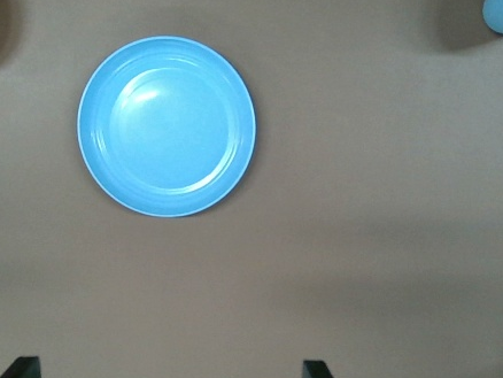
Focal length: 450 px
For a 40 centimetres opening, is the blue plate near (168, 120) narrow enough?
Yes.
